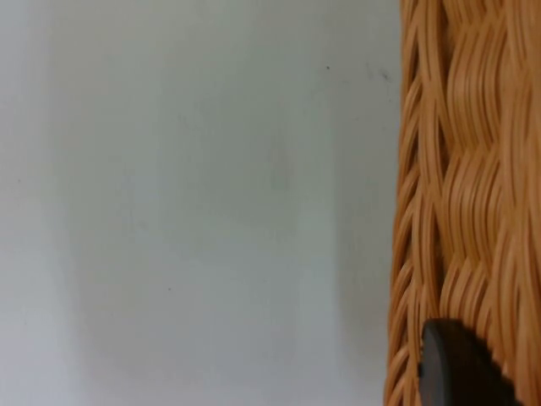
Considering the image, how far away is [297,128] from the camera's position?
0.257 metres

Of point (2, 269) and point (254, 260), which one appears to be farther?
point (254, 260)

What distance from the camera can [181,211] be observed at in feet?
0.773

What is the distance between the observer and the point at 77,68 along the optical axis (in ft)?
0.700

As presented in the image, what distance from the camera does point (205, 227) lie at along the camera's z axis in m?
0.241

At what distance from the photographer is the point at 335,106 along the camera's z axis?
0.265 meters

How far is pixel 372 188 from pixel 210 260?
9.7cm

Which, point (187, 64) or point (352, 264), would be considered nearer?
point (187, 64)

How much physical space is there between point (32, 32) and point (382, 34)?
167mm

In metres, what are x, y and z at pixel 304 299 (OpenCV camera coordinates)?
(0.016, 0.045, 0.266)

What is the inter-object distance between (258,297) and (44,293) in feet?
0.314

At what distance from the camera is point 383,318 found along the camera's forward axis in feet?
0.944

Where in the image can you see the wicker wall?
[474,194]

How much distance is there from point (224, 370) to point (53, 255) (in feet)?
0.312

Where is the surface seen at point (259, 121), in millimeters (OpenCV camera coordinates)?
(-7, -44, 248)

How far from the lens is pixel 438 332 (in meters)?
0.130

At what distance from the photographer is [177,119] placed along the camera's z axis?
0.232 metres
